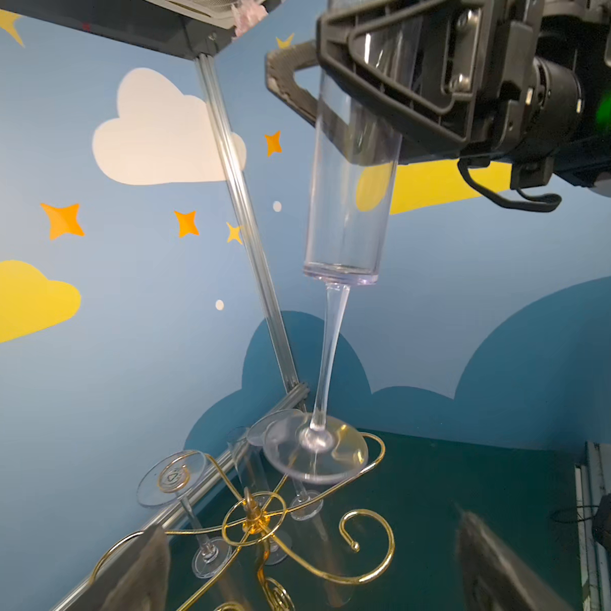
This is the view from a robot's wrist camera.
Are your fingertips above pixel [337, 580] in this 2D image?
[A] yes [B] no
A
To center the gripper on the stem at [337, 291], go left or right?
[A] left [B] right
B
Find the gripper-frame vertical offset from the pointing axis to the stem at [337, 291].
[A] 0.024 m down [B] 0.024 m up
B
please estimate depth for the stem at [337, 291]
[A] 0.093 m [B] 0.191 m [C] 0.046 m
B
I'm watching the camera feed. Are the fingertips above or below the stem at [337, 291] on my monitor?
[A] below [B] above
A
